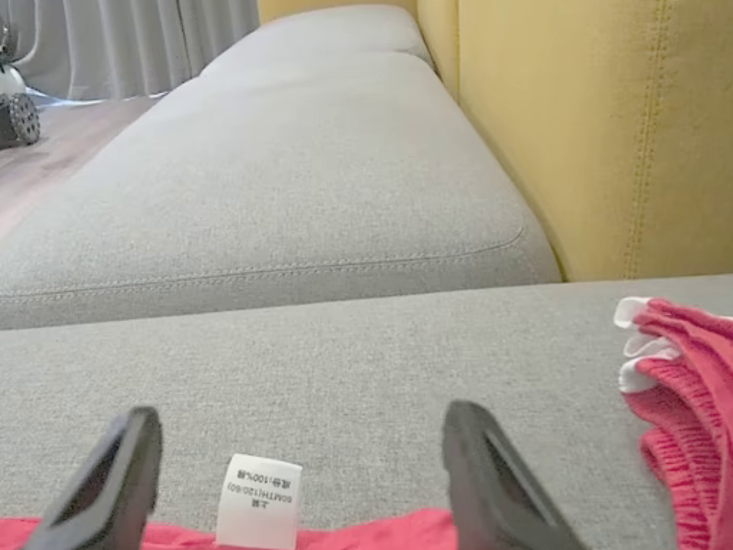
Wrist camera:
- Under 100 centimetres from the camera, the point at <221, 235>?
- yep
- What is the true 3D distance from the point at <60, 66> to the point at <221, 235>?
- 350.5 centimetres
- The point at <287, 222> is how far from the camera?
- 62.3 centimetres
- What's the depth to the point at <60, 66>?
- 361.7 centimetres
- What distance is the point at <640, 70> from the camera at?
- 50.7 centimetres
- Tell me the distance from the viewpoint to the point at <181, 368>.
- 35.6 centimetres
